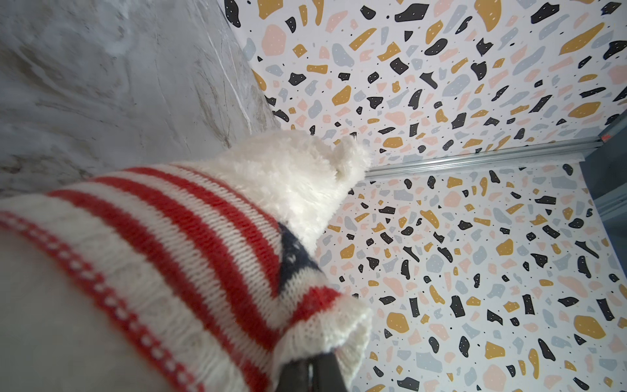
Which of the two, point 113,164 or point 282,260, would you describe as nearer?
point 282,260

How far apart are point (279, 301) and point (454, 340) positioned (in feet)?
2.60

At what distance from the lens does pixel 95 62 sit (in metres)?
0.19

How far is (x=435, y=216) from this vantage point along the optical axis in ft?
2.55

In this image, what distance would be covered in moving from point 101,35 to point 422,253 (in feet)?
2.77

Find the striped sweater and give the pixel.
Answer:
(170, 244)

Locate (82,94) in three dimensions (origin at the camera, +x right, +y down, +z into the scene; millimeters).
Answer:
(-188, -87, 183)

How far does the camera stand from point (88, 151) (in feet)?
0.60

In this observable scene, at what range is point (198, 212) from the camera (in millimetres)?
83

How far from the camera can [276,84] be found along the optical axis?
55.8 centimetres

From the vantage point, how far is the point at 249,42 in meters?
0.47

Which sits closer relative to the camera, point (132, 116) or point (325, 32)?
point (132, 116)

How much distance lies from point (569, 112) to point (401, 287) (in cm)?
65.5

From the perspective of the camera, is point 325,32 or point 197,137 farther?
point 325,32

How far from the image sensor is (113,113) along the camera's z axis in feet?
0.67

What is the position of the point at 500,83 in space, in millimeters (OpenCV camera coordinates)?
(468, -283, 543)

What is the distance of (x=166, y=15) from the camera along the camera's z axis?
272mm

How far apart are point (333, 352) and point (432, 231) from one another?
2.649ft
